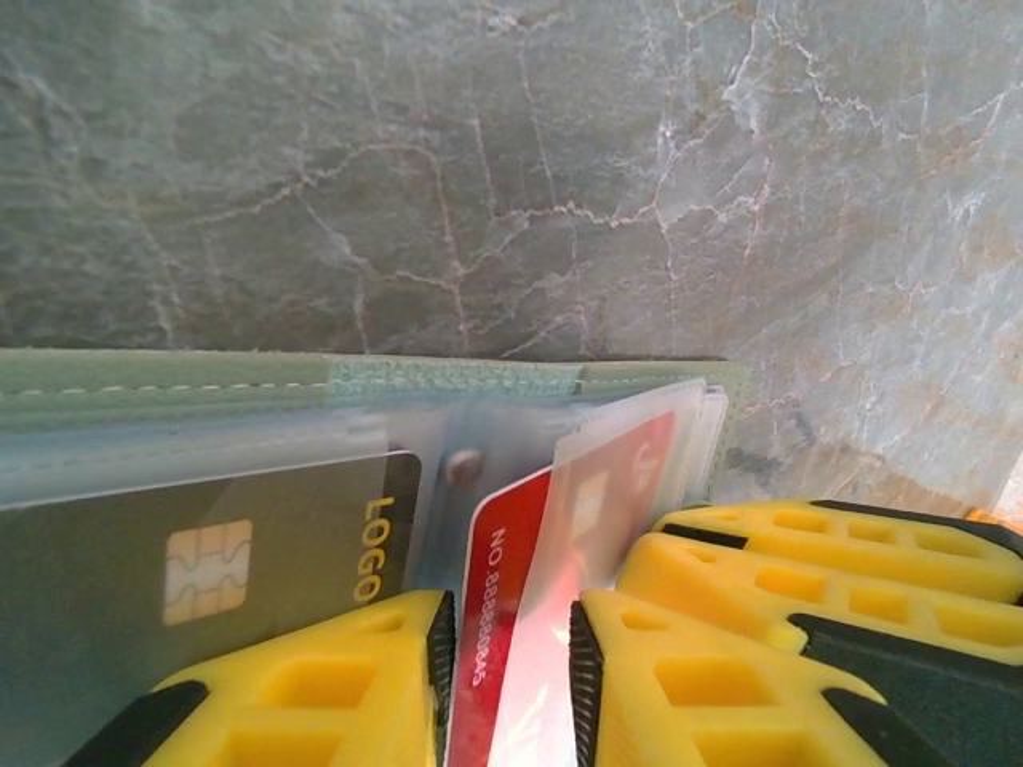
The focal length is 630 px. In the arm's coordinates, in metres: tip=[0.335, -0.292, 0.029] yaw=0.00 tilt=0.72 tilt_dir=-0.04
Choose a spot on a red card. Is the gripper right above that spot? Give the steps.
Red card: at (499, 592)
Going straight down, the gripper lands at: (507, 613)
Offset right in the image ≈ -0.002 m
Offset up in the image ≈ 0.005 m
Image right, in the arm's axes = (cos(yaw), sin(yaw)) = (cos(0.00), sin(0.00)) = (1.000, 0.000)
Image up, in the arm's axes = (-sin(yaw), cos(yaw)) = (0.000, 1.000)
Move = offset right * image right + offset up * image up = -0.002 * (1.000, 0.000) + 0.005 * (0.000, 1.000) = (-0.002, 0.005) m
Target = tip + move = (0.335, -0.292) + (-0.002, 0.005) = (0.333, -0.287) m
Length of the move = sqrt((-0.002)^2 + 0.005^2) = 0.005 m
Lined up (within 0.02 m)? 0.005 < 0.02, so yes
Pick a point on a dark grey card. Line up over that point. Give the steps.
Dark grey card: at (240, 544)
Going straight down, the gripper lands at: (507, 613)
Offset right in the image ≈ -0.032 m
Offset up in the image ≈ 0.028 m
Image right, in the arm's axes = (cos(yaw), sin(yaw)) = (cos(0.00), sin(0.00)) = (1.000, 0.000)
Image up, in the arm's axes = (-sin(yaw), cos(yaw)) = (0.000, 1.000)
Move = offset right * image right + offset up * image up = -0.032 * (1.000, 0.000) + 0.028 * (0.000, 1.000) = (-0.032, 0.028) m
Target = tip + move = (0.335, -0.292) + (-0.032, 0.028) = (0.303, -0.264) m
Length of the move = sqrt((-0.032)^2 + 0.028^2) = 0.043 m
Lined up before moving (within 0.02 m)? 0.043 >= 0.02, so no
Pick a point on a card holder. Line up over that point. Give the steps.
Card holder: at (160, 381)
Going straight down, the gripper lands at: (507, 613)
Offset right in the image ≈ -0.033 m
Offset up in the image ≈ 0.045 m
Image right, in the arm's axes = (cos(yaw), sin(yaw)) = (cos(0.00), sin(0.00)) = (1.000, 0.000)
Image up, in the arm's axes = (-sin(yaw), cos(yaw)) = (0.000, 1.000)
Move = offset right * image right + offset up * image up = -0.033 * (1.000, 0.000) + 0.045 * (0.000, 1.000) = (-0.033, 0.045) m
Target = tip + move = (0.335, -0.292) + (-0.033, 0.045) = (0.302, -0.247) m
Length of the move = sqrt((-0.033)^2 + 0.045^2) = 0.056 m
Lined up before moving (within 0.02 m)? 0.056 >= 0.02, so no
